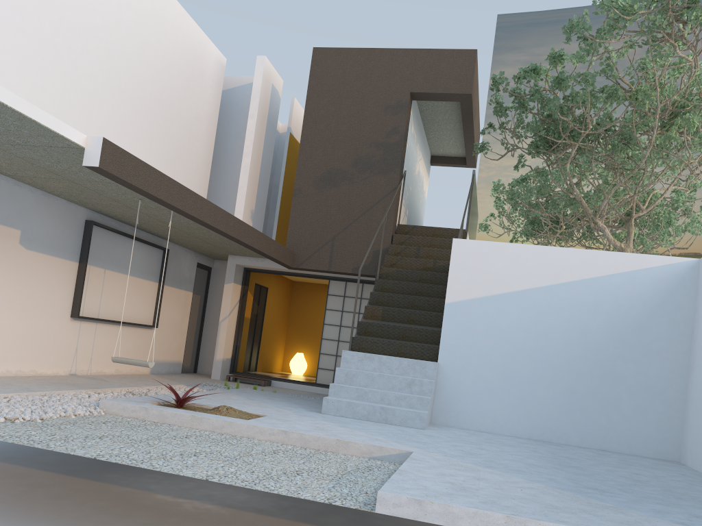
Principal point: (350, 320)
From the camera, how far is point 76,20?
24.0ft

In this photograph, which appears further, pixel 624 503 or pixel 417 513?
pixel 624 503

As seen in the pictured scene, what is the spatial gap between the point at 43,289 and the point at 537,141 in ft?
23.0

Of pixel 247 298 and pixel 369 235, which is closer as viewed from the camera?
pixel 369 235

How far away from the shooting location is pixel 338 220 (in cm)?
989

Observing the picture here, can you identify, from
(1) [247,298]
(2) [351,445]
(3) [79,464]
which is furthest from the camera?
(1) [247,298]

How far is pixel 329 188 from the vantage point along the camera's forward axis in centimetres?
997

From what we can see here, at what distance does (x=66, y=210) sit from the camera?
7523 mm

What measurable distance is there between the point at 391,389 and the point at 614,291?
2768mm

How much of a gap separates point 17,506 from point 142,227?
5.13 metres

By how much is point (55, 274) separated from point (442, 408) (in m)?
5.00

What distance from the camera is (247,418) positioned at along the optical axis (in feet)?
18.5

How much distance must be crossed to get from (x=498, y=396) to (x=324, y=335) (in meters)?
4.21

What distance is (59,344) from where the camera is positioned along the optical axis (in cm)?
768

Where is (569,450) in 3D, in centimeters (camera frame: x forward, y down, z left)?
(632, 136, -228)

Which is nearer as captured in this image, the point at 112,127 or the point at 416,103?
the point at 112,127

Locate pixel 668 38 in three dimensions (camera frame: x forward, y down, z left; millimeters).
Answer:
(6530, -3047, -3421)

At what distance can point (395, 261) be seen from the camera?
9.14 meters

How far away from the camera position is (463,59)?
9644 millimetres

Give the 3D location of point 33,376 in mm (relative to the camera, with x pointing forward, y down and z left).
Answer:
(7231, 672, 3796)

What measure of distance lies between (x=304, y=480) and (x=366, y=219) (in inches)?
258

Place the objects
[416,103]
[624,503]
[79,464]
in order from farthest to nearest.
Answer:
[416,103]
[79,464]
[624,503]

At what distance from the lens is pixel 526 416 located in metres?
6.97
